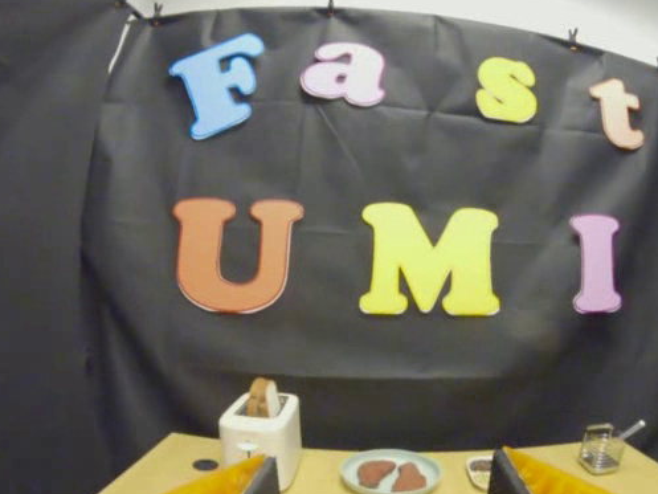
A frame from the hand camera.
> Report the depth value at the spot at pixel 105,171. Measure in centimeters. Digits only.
105.3
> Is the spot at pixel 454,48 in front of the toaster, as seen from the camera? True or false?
False
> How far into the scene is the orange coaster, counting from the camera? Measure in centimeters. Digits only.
Not found
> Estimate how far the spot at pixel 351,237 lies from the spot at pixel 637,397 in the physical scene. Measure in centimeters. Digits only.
96.8
